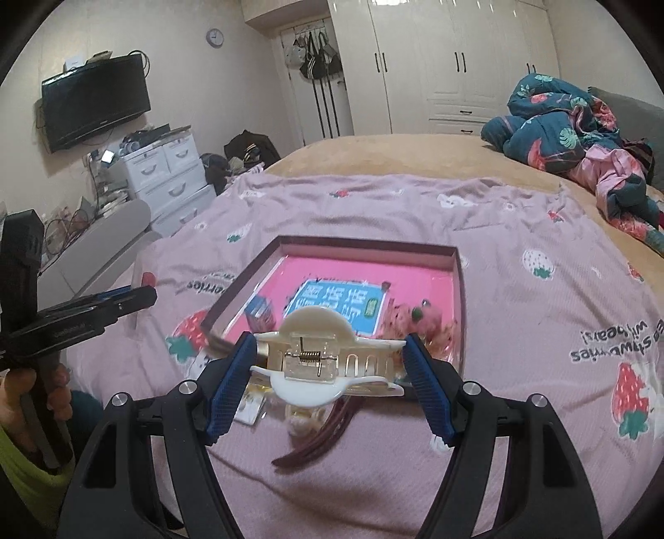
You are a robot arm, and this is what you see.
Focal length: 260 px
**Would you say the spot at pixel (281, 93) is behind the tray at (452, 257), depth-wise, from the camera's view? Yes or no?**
Yes.

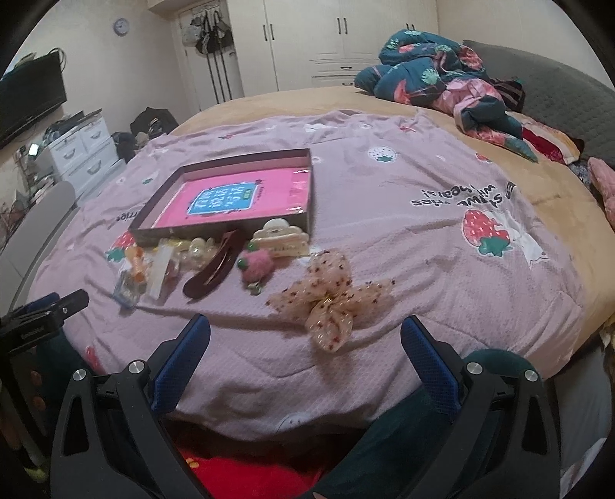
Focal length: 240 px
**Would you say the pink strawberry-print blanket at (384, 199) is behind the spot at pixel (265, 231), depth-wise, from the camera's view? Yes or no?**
Yes.

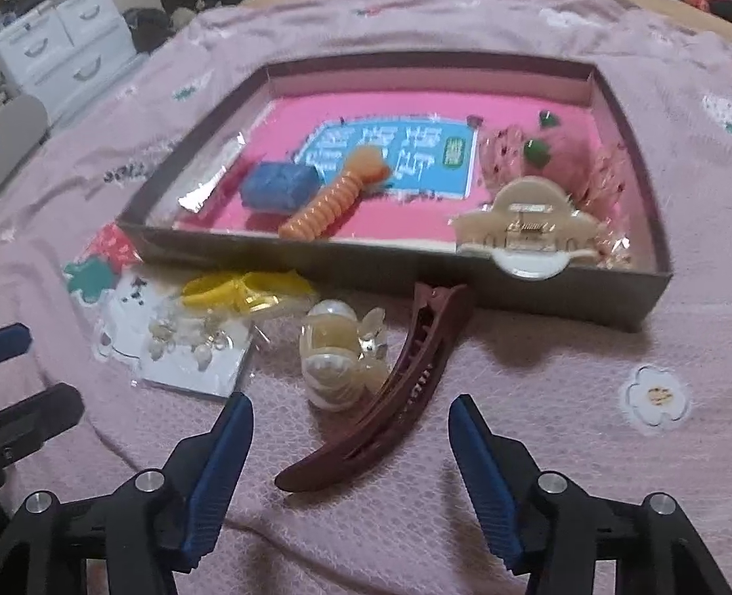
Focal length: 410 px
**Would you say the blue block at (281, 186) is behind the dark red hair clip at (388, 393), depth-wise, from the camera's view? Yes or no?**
Yes.

